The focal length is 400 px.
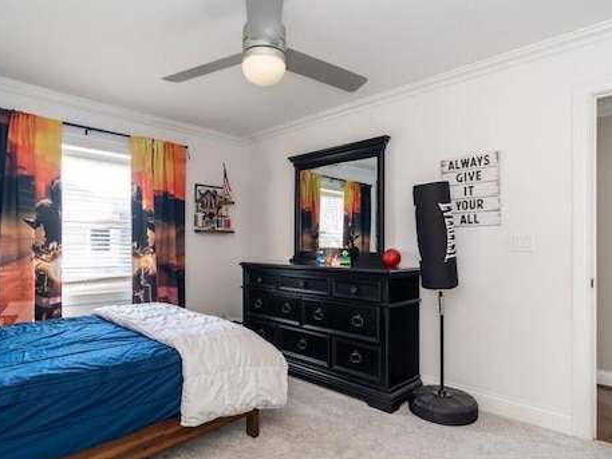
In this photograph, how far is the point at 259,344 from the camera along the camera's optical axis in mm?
2485

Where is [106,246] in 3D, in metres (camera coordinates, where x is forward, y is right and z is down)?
(3.76, -1.92, 0.17)

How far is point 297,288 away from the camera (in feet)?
11.8

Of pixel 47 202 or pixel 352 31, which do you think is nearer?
pixel 352 31

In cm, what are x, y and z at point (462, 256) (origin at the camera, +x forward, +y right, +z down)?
(318, 120, 21)

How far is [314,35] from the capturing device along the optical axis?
2613 millimetres

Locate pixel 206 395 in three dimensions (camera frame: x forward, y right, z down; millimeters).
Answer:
(2185, -555, 925)

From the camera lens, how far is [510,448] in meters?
2.44

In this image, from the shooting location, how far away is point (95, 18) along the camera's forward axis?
7.67 ft

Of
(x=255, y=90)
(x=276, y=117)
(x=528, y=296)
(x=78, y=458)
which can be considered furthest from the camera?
(x=276, y=117)

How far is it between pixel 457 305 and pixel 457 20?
1.99 meters

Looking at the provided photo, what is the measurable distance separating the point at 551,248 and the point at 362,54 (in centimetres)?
184

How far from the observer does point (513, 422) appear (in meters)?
2.83

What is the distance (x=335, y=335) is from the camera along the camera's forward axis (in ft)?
10.8

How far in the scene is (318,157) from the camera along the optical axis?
4092 mm

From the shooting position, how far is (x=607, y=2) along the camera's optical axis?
93.0 inches

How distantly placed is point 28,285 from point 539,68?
163 inches

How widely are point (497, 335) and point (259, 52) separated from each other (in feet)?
8.38

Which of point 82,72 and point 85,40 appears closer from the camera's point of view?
point 85,40

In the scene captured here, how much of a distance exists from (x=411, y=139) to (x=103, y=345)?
280 centimetres

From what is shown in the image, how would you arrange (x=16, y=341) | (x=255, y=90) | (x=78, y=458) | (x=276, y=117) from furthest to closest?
1. (x=276, y=117)
2. (x=255, y=90)
3. (x=16, y=341)
4. (x=78, y=458)

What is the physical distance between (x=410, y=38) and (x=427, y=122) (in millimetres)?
862

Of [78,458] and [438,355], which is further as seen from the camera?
[438,355]
